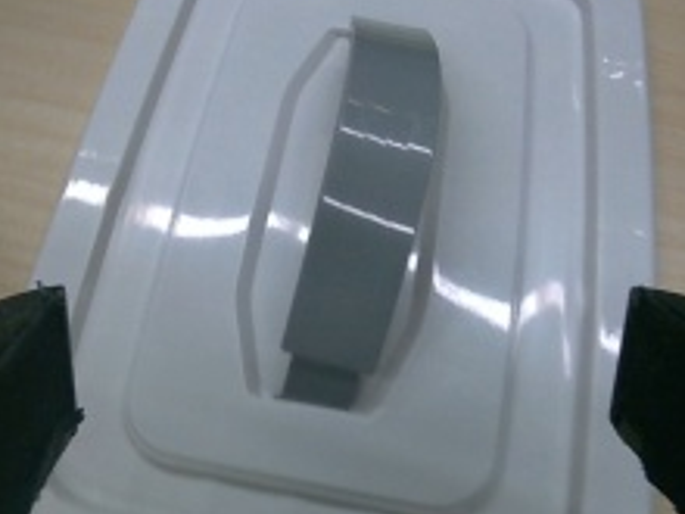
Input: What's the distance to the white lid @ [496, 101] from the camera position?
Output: 228 millimetres
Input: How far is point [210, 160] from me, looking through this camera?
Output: 212 millimetres
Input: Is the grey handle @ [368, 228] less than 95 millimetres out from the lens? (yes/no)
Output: No
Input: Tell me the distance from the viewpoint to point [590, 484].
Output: 166 millimetres
